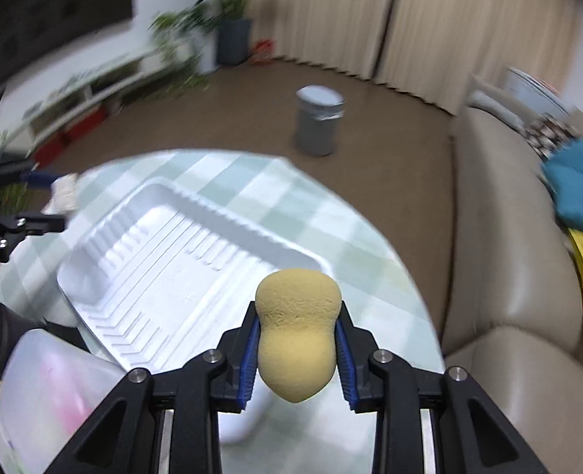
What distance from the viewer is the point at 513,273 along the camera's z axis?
0.422m

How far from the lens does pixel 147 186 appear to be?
11.71 inches

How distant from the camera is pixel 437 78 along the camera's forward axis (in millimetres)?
1754

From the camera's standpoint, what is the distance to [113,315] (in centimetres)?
21.5

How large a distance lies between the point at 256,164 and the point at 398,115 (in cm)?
172.4

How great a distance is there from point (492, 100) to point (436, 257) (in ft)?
3.935

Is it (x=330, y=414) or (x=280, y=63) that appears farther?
(x=280, y=63)

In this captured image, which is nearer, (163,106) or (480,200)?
(480,200)

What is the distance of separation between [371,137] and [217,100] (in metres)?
1.069

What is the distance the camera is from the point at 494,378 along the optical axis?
0.302m

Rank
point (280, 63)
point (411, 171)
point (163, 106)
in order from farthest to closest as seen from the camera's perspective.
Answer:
point (280, 63)
point (163, 106)
point (411, 171)

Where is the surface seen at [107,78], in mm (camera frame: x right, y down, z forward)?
(-1415, -1224, 1289)

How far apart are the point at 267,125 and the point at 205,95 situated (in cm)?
70.4

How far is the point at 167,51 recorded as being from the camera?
1.424m

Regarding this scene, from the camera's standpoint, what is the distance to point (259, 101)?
1549mm

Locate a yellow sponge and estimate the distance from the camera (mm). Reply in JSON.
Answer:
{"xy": [297, 330], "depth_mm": 89}

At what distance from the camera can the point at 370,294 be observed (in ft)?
0.857

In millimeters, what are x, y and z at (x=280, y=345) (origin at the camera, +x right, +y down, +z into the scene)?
(-4, 39, 86)
